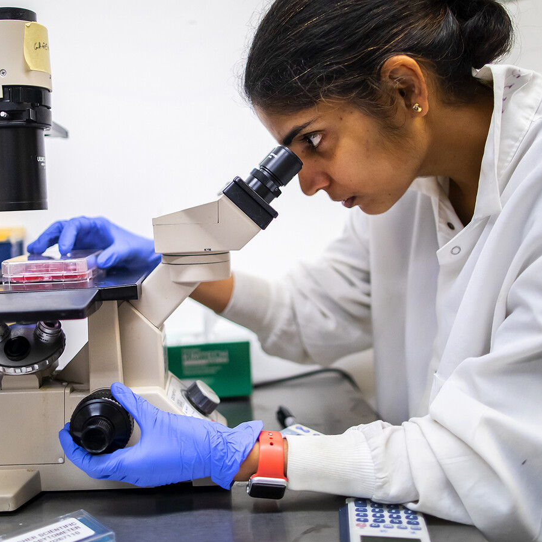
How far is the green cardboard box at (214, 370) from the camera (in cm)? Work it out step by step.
Edges: (169, 370), (250, 370)
Physical span ~ 18.7 cm
Span in pixels = 250 - 169 = 81 px
Focal length ~ 550 px
Distance = focal length * physical span / span in pixels = 550 * 18.7 / 81 = 127.0 cm
